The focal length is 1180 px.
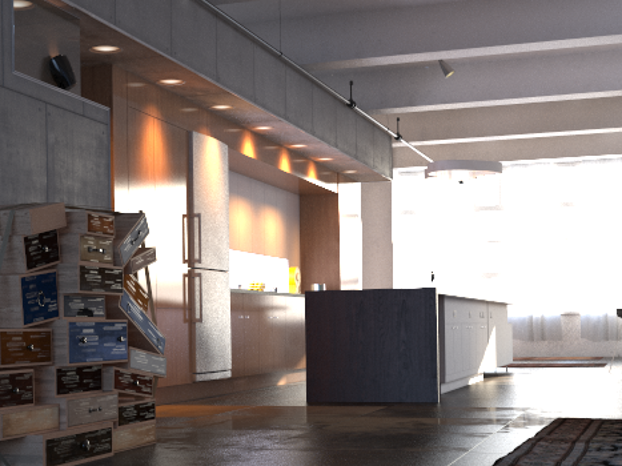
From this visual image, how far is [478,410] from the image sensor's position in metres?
8.81

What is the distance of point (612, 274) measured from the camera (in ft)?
74.6

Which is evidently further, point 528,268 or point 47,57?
point 528,268

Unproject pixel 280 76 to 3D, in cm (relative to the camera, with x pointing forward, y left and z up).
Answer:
(1184, 31, 154)

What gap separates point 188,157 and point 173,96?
0.59m

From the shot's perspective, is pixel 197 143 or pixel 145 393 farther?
pixel 197 143

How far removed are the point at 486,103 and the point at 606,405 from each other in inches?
269

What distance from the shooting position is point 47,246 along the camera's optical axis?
5.63m

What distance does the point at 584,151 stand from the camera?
20.5m

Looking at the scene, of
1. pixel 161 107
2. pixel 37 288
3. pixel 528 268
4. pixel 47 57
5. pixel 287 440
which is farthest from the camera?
pixel 528 268

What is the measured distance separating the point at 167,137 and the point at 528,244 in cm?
1426

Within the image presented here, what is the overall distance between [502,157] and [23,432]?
1645cm

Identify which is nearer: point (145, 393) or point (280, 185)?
point (145, 393)

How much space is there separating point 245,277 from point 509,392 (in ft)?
14.3

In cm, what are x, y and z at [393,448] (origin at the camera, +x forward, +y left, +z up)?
(616, -43, -113)

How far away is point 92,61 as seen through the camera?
29.9 ft

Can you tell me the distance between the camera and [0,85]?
6.61 m

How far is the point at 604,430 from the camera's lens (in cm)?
683

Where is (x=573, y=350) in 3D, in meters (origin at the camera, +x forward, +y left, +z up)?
(22.95, -5.03, -2.28)

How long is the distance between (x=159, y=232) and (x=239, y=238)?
12.1 feet

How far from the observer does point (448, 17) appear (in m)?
12.4

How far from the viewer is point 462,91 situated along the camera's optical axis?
602 inches

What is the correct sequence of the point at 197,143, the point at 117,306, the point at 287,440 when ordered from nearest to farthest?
the point at 117,306 → the point at 287,440 → the point at 197,143
